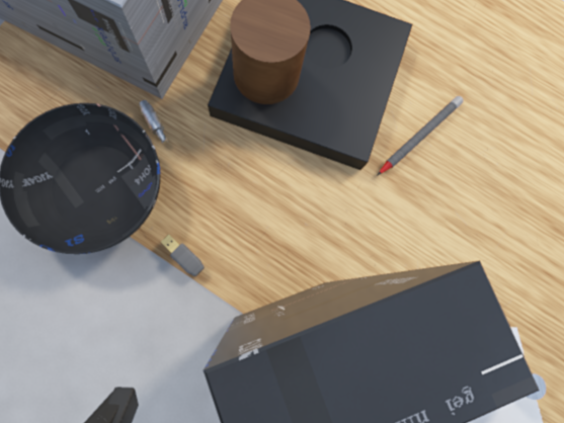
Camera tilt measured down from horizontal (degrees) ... 77°
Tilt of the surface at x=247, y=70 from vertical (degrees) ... 0°
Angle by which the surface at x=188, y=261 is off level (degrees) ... 1°
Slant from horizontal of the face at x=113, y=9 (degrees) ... 89°
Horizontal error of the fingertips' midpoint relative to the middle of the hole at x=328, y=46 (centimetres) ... 23.6 cm
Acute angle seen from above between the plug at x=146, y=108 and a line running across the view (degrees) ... 60°
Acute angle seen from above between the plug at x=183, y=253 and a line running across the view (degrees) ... 43°
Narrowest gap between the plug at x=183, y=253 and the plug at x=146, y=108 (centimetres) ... 7.3 cm
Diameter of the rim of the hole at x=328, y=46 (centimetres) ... 3.9 cm
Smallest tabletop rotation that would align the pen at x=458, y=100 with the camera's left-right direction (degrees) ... 43°
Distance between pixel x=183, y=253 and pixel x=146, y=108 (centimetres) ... 11.7 cm
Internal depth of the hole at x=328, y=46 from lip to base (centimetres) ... 0.5 cm
